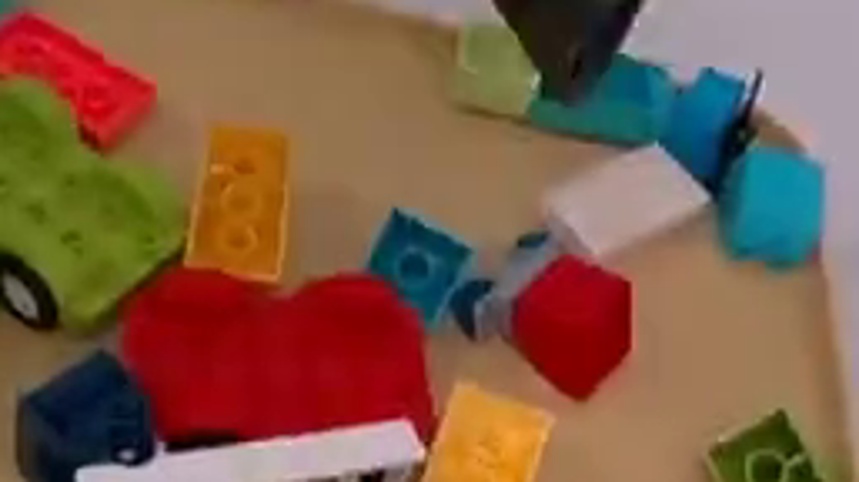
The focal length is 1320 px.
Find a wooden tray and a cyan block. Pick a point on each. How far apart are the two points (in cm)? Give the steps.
Wooden tray: at (339, 71), depth ~ 52.9 cm
Cyan block: at (777, 189), depth ~ 50.0 cm
Offset in the image plane ~ 17.4 cm
Depth offset = 52.9 - 50.0 = 2.9 cm
Distance = sqrt(offset in the image plane**2 + depth offset**2) = sqrt(17.4**2 + 2.9**2) = 17.6 cm
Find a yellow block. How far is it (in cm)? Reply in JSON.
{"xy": [479, 480], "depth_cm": 39.3}
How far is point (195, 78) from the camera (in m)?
0.508
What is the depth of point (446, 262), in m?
0.446
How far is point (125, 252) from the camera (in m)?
0.421
